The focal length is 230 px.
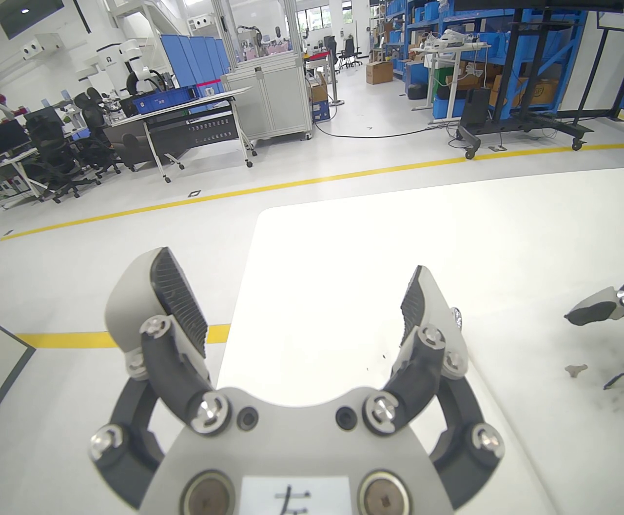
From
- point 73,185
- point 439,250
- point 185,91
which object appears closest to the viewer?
point 439,250

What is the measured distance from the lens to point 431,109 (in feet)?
9.90

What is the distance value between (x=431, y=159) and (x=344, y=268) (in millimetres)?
2217

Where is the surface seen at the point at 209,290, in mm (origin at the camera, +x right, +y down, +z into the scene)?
(-556, 193, 1375)

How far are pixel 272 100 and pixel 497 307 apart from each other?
3036 mm

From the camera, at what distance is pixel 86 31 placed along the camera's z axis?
4.07 m

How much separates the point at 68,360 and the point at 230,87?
2795 millimetres

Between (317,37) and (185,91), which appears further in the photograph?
(317,37)

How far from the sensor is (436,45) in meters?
2.37

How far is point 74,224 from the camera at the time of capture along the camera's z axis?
94.04 inches

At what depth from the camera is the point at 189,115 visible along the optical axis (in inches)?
90.09

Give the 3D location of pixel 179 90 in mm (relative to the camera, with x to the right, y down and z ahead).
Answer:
(-1190, -1608, 2140)

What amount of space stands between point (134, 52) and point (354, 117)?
2857 mm

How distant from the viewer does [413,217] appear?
17.21 inches

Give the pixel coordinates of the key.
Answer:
(576, 370)

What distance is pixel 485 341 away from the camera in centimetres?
26.5

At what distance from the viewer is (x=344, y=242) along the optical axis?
423mm

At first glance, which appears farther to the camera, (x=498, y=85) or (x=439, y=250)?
(x=498, y=85)
